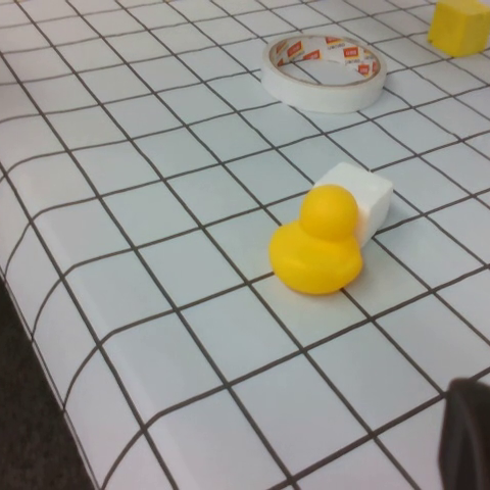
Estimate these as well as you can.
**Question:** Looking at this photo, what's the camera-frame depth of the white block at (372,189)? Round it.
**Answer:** 32 centimeters

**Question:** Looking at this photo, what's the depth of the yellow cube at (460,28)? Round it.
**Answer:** 51 centimeters

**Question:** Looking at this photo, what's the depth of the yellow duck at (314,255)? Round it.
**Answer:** 29 centimeters

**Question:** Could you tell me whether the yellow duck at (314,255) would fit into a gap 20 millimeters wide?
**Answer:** No

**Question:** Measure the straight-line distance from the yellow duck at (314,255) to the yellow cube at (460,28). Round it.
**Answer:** 32 centimeters

